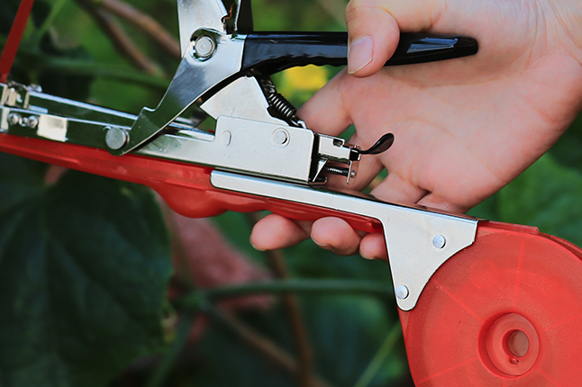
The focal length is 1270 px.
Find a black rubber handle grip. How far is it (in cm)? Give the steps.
Pixel: (337, 49)
Edge pixels: (243, 52), (477, 47)
Size in pixels = sqrt((477 - 243)^2 + (52 - 47)^2) = 234 px
Real size: about 8.7 cm
Depth = focal length * real size / size in pixels = 1270 * 8.7 / 234 = 47.2 cm
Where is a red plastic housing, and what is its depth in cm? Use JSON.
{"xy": [468, 322], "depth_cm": 45.2}
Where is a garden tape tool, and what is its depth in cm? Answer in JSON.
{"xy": [451, 271], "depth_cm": 45.6}
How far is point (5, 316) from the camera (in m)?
0.620
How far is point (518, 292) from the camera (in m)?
0.446
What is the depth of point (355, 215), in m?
0.463
